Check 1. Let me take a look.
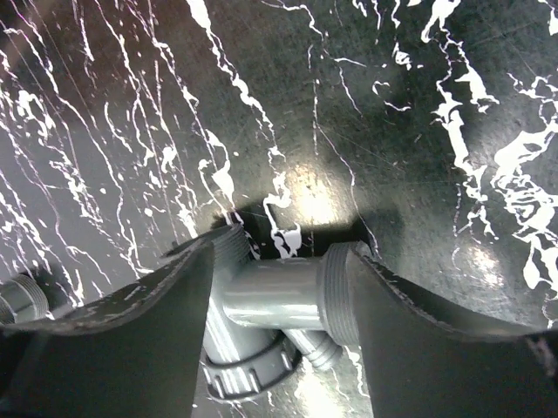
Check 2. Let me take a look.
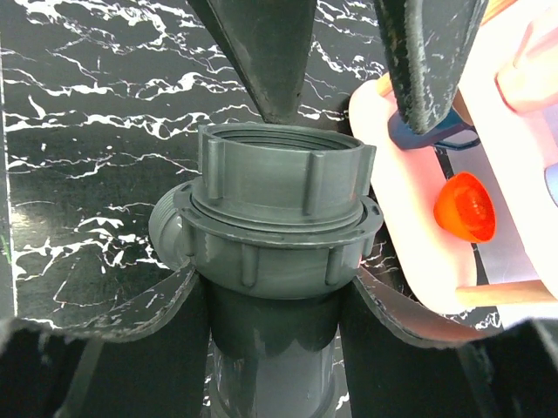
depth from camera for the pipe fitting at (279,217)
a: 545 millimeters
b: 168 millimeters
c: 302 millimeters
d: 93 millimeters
d
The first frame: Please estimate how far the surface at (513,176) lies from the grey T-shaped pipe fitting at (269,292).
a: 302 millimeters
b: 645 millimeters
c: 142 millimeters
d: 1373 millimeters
c
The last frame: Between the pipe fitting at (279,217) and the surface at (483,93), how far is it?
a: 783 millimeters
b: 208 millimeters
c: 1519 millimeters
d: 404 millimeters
d
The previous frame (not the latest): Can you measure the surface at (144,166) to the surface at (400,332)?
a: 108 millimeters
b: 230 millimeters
b
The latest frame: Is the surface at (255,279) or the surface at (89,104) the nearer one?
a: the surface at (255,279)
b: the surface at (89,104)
a
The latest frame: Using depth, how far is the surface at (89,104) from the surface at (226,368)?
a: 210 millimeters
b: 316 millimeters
b
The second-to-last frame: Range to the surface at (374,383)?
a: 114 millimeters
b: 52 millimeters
a
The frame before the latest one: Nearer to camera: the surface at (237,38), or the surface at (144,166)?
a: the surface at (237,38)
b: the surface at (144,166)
a
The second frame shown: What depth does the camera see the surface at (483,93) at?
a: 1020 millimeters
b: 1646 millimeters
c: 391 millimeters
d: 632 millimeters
c
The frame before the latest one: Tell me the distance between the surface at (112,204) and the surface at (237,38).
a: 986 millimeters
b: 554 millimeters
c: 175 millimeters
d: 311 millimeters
c
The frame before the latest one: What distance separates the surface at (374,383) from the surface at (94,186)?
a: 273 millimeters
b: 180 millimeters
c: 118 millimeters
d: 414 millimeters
a
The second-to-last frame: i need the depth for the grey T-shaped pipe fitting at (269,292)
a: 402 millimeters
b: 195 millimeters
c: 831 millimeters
b
